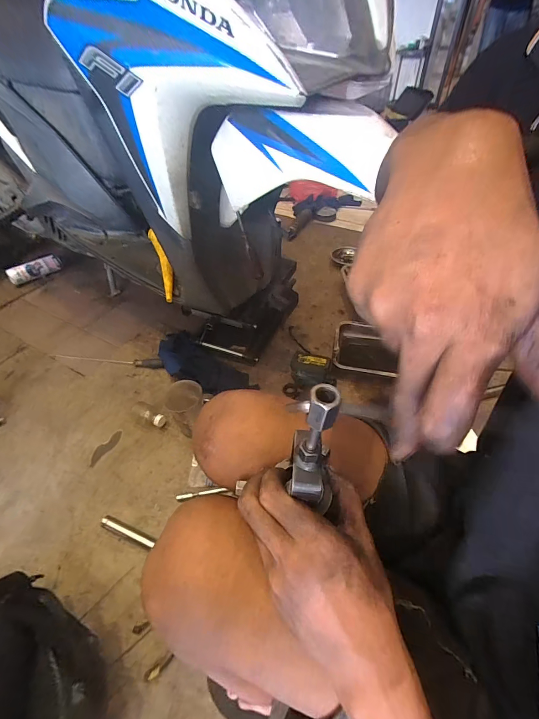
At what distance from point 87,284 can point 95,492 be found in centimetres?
105.7

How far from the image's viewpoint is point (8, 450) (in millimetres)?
835

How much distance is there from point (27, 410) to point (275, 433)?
967mm

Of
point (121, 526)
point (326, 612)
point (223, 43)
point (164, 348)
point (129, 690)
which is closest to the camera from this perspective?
point (326, 612)

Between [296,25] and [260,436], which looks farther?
[296,25]

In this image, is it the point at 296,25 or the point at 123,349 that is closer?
the point at 296,25

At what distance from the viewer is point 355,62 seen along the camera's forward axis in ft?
1.290

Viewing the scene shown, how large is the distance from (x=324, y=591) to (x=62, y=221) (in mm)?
1171

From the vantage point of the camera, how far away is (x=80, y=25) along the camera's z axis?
1.401 ft

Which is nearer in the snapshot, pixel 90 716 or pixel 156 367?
pixel 90 716

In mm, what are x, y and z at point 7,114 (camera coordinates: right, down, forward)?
(-713, -665, 877)

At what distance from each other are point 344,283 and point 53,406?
1.107 m

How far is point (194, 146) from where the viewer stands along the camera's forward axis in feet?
2.044

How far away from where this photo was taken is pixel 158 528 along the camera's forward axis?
66.9 centimetres

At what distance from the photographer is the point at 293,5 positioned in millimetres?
386

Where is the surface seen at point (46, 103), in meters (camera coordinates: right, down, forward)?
(-0.574, -0.659, 0.828)

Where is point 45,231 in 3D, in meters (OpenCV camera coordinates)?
(-0.829, -0.472, 1.188)

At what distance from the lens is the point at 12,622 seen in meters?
0.405

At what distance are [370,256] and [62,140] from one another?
3.537 feet

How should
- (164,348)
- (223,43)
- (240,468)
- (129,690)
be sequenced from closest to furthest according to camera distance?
(240,468), (223,43), (129,690), (164,348)

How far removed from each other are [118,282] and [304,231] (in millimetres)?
1019

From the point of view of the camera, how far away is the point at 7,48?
0.950 meters

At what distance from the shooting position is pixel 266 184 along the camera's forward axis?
497mm
